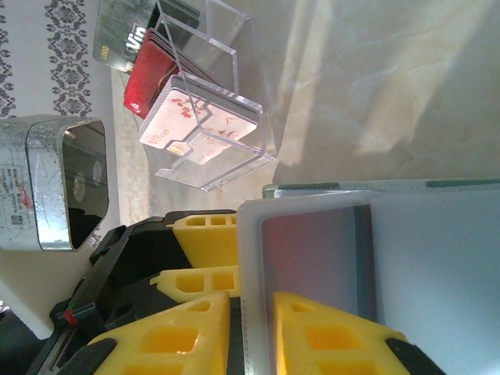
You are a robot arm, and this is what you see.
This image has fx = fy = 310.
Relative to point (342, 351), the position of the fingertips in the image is higher.
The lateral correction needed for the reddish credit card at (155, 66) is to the left.
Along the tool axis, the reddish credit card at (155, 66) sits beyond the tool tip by 13.2 cm.
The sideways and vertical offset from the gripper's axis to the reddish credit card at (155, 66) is 5.8 cm to the left and 5.9 cm up.
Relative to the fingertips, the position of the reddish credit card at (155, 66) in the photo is higher.
